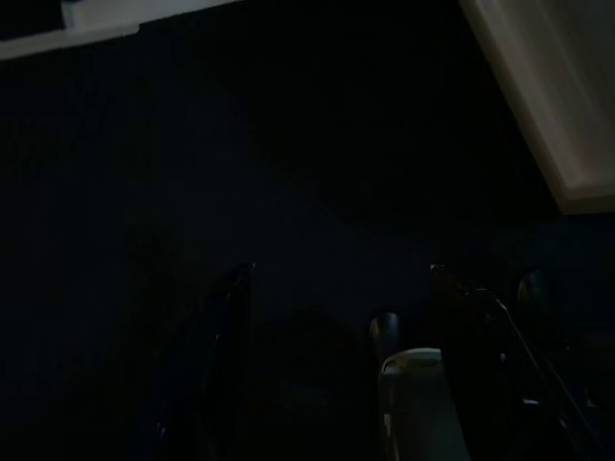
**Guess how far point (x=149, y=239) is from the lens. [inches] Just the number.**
20.4

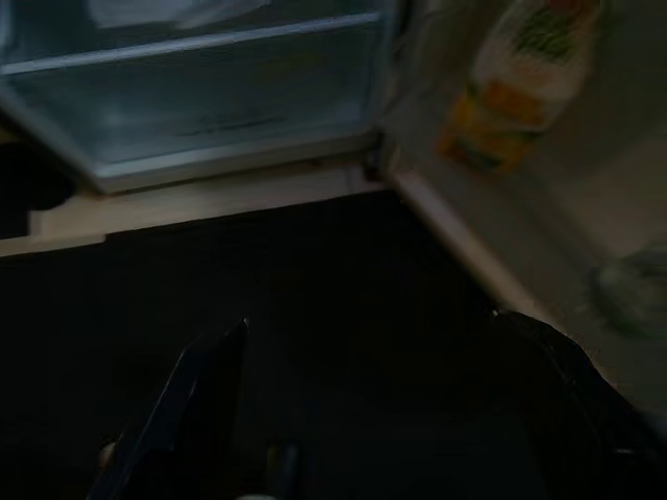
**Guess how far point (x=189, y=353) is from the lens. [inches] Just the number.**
3.3

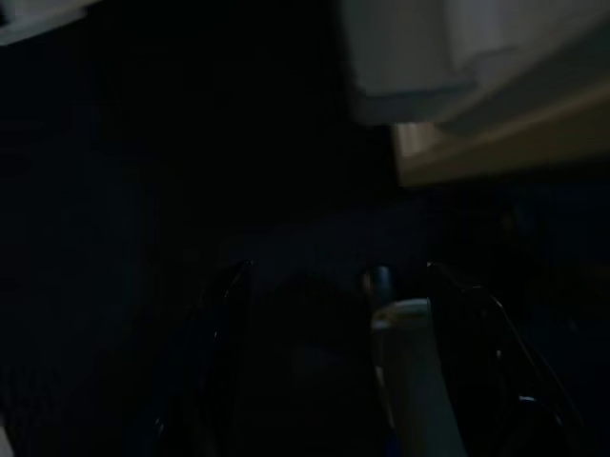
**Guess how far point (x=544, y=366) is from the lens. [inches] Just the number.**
2.7

